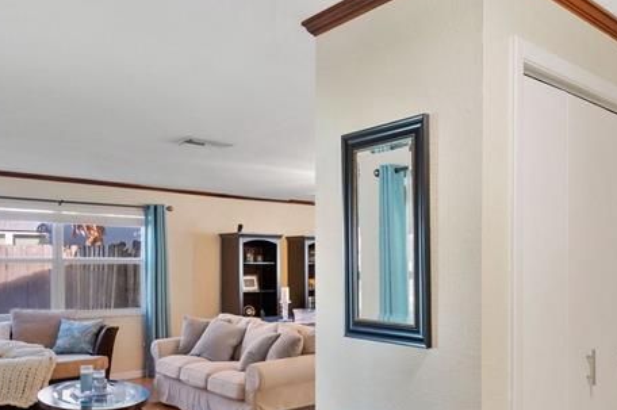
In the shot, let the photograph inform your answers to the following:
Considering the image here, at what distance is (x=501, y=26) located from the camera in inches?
70.4

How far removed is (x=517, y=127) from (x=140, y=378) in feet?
22.8

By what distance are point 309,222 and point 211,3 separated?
712cm

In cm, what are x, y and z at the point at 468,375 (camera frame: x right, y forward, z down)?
(49, 169, 52)

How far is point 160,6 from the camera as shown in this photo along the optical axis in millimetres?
2499

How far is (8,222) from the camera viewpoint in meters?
7.51

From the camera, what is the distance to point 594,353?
6.81 feet

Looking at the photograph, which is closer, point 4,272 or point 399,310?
point 399,310

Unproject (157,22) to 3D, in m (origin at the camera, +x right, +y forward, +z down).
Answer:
(-0.57, 2.66, -0.73)

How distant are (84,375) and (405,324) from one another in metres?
3.63

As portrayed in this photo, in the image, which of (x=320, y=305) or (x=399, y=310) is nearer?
(x=399, y=310)

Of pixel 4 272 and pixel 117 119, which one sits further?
pixel 4 272

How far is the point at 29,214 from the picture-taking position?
7534 mm

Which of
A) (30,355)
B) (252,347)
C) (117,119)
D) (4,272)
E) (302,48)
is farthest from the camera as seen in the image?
(4,272)

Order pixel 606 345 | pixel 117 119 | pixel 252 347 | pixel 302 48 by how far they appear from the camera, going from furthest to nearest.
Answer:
pixel 252 347, pixel 117 119, pixel 302 48, pixel 606 345

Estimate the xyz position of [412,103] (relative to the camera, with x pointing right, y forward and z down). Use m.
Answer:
(0.36, 1.97, -0.33)

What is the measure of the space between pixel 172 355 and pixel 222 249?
7.25 ft

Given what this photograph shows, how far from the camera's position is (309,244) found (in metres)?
8.71

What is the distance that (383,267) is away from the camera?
2.03 metres

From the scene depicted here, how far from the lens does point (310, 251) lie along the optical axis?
8805 mm

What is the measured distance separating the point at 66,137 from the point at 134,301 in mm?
3425

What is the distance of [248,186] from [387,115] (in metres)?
5.70

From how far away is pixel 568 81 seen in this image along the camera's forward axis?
2014 mm
